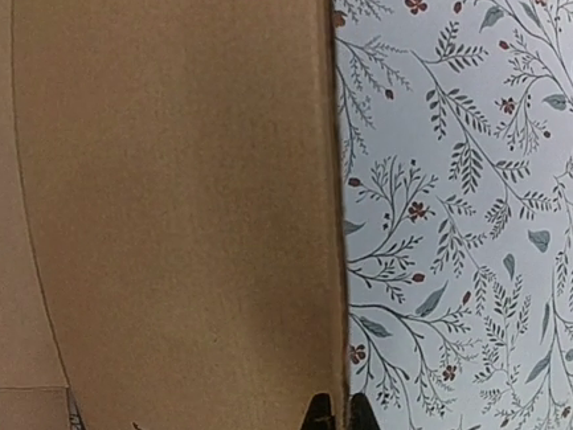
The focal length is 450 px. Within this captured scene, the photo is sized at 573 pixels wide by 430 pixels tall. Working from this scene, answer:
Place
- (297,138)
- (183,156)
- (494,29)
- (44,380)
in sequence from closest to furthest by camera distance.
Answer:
(297,138) → (183,156) → (44,380) → (494,29)

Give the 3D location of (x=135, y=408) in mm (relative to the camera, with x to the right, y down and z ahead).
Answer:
(-75, 95, 200)

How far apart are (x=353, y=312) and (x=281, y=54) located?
0.702 ft

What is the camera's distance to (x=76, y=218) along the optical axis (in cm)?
18.8

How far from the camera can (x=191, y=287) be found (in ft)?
0.513

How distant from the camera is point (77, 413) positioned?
24.0 centimetres

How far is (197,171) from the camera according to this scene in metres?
0.142

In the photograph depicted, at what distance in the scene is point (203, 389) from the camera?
6.57 inches

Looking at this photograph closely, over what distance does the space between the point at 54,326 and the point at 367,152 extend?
21.3cm

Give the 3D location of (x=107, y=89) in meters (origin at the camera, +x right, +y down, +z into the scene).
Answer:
(-0.069, -0.046, 0.159)

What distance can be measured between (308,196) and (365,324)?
20.2 centimetres

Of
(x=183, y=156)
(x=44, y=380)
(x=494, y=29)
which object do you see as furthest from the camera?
(x=494, y=29)

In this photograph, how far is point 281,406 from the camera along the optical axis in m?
0.145

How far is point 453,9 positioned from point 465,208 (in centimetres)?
14.4

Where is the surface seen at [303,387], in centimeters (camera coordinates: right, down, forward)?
(0.5, 5.4, 13.6)

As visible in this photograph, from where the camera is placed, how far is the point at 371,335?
30.0 cm

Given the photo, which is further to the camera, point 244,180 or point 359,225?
point 359,225

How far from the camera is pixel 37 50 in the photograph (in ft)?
0.594

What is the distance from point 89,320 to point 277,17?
166 mm

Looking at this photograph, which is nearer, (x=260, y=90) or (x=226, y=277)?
(x=260, y=90)

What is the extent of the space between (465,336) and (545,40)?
25.3 centimetres

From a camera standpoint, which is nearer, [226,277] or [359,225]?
[226,277]

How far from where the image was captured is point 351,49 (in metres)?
0.266
